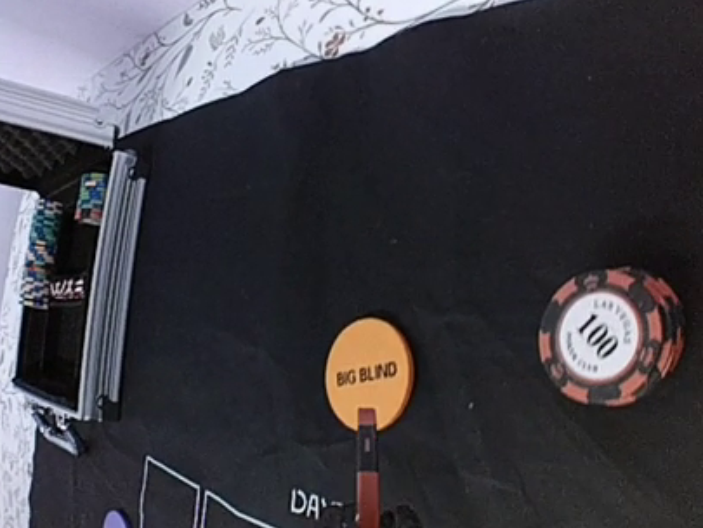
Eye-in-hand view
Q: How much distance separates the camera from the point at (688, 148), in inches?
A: 6.8 in, roughly.
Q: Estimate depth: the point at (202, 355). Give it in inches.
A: It's roughly 13.6 in from the lens.
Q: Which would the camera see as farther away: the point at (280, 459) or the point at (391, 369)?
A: Looks like the point at (280, 459).
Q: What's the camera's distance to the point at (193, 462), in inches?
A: That's 13.0 in.
